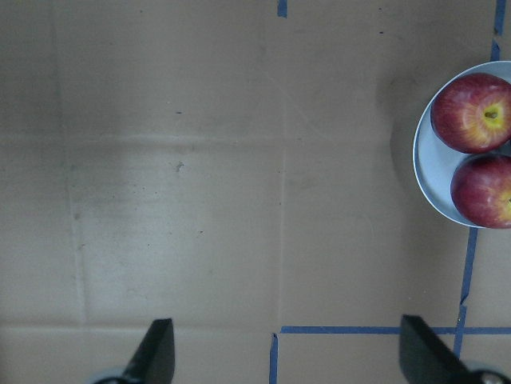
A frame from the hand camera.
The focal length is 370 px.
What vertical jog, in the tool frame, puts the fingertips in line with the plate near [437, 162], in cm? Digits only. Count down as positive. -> -6.8
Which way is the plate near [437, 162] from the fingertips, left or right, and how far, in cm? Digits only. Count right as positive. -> +18.9
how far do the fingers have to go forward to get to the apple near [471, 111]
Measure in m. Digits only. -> 0.195
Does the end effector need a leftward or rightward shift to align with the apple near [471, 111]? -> right
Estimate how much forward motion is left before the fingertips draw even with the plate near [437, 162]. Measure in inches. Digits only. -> 10.3
